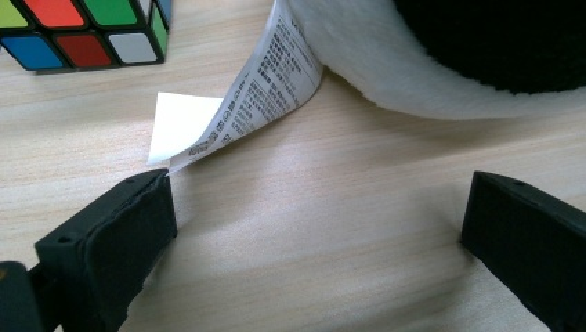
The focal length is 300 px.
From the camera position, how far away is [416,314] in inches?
3.37

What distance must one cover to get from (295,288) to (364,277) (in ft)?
0.069

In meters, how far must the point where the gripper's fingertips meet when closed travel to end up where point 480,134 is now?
0.065

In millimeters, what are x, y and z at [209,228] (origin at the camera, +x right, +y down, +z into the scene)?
(-27, 20, 97)

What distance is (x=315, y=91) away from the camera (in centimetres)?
12.2

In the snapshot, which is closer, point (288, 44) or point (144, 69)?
point (288, 44)

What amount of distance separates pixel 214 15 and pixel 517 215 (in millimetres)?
146

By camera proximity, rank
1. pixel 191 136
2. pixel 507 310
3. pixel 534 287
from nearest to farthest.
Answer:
pixel 534 287 → pixel 507 310 → pixel 191 136

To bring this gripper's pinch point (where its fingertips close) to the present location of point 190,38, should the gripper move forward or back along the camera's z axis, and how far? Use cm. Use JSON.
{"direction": "forward", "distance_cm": 2.5}

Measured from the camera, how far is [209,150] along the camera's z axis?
95 mm

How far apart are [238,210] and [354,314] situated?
47 mm

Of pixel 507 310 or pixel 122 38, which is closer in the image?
pixel 507 310

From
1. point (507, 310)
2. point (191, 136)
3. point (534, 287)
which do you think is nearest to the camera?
point (534, 287)

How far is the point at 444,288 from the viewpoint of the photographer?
0.089m

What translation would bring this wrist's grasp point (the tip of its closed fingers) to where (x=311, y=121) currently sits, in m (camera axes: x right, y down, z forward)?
(-0.002, -0.025, 0.003)

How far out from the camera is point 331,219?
0.098m

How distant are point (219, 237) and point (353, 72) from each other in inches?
2.60

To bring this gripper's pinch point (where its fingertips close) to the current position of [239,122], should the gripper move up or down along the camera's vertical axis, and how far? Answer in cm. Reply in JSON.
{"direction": "up", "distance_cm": 2.2}

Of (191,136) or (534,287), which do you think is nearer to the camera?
(534,287)

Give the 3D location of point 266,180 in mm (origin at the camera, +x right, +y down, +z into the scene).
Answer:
(-9, 5, 105)

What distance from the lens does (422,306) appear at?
8.7 centimetres

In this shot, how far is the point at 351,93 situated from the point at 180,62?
0.247 feet

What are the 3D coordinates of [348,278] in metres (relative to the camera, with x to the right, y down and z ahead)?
(0.017, 0.034, 0.090)

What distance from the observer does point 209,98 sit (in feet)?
0.398

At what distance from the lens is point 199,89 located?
124 mm

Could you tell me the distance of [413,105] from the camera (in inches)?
3.42

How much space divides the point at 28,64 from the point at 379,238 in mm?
153
